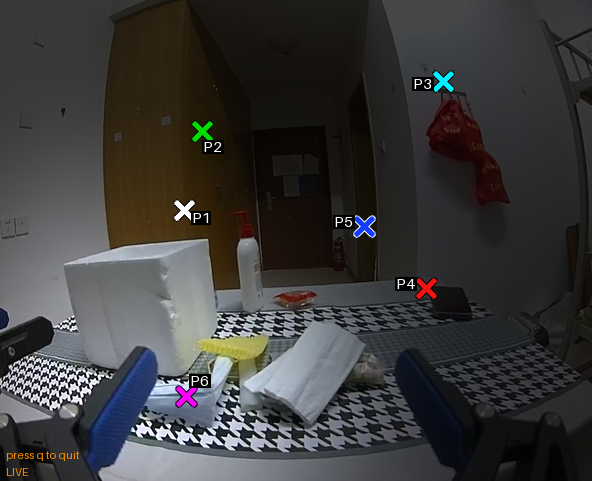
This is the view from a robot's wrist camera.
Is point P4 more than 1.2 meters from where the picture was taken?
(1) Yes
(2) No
(2)
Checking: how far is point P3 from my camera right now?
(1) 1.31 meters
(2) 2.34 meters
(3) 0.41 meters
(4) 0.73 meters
(1)
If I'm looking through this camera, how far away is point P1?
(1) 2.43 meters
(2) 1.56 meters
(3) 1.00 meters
(2)
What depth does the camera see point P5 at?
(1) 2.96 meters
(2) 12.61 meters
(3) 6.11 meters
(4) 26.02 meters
(1)
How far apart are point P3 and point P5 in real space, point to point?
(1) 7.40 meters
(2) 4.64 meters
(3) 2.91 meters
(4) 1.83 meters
(4)
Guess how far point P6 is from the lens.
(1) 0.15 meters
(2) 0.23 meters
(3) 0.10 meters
(2)
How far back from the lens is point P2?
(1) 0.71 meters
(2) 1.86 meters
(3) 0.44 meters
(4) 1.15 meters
(2)
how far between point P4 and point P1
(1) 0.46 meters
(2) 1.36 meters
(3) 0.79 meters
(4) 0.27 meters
(2)
